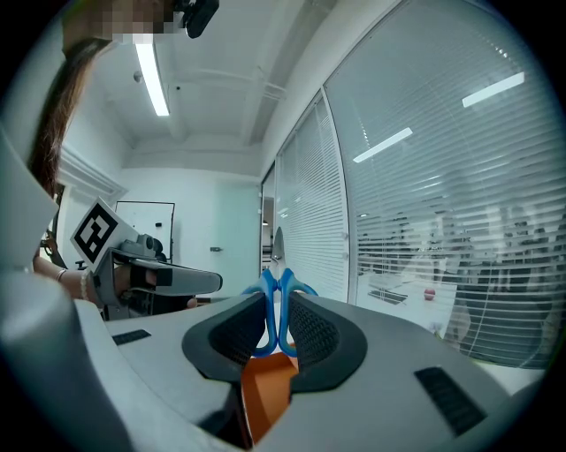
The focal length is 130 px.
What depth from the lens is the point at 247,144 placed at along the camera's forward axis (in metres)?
2.65

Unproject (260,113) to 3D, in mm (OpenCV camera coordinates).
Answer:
(-402, -2111, 2073)

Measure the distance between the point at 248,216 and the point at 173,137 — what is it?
2.34 m

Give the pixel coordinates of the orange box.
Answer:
(264, 388)

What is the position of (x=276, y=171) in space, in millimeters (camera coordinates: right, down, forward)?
(-74, -723, 1728)

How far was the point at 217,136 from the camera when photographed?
2446 millimetres

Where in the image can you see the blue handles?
(277, 313)

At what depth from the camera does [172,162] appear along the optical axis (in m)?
2.06

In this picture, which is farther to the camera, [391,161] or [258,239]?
[258,239]

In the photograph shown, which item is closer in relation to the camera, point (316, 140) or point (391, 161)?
point (391, 161)

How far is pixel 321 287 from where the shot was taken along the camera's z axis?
766mm

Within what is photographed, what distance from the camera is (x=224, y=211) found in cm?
229.1

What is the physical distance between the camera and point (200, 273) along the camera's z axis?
138 millimetres

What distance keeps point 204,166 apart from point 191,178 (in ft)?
1.17

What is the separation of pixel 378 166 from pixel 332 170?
31.4cm

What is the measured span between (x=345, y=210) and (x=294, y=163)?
884mm

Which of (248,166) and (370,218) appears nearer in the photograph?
(370,218)

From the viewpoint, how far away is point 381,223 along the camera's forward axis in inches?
18.21

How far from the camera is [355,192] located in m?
0.59
